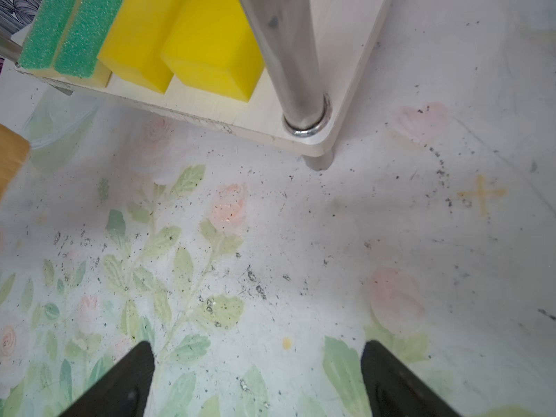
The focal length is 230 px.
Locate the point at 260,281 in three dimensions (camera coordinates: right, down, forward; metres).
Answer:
(-0.016, 0.062, 0.206)

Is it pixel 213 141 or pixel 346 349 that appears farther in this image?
pixel 213 141

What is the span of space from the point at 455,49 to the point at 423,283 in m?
0.17

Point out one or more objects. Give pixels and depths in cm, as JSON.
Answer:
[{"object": "table", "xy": [327, 235], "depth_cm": 19.8}]

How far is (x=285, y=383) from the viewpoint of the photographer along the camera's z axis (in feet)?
0.59

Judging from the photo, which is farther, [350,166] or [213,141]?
[213,141]

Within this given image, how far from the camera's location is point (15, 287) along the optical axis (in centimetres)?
31.9

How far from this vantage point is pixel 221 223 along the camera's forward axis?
0.758 feet

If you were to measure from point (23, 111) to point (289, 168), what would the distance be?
57.3cm

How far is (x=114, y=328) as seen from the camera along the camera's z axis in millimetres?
244

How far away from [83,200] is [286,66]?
1.148 feet

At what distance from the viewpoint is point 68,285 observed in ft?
0.93

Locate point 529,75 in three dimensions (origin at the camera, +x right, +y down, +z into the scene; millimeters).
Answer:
(172, -85, 183)

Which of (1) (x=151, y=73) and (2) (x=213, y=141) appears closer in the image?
(1) (x=151, y=73)

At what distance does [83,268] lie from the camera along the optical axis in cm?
28.0

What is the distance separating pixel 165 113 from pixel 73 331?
0.28m

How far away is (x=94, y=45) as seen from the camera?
222 mm

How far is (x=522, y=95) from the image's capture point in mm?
182
